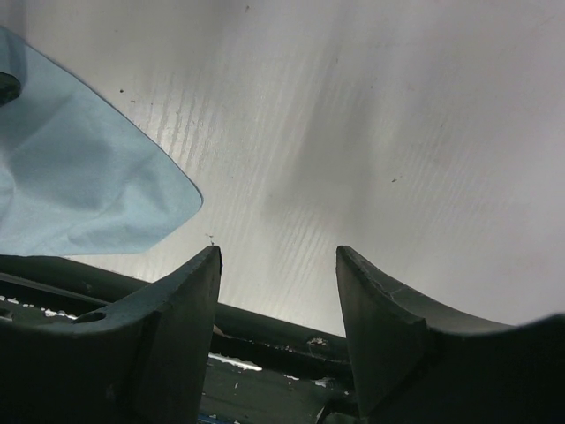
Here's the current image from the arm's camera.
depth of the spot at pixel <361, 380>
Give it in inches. 4.1 in.
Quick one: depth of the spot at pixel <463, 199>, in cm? 18.0 cm.
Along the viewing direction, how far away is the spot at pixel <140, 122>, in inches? 6.9 in.
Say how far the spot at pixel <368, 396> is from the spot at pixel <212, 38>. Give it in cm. 15.7 cm.
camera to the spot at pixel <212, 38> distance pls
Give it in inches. 6.3 in.
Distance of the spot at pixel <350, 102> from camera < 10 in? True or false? True.
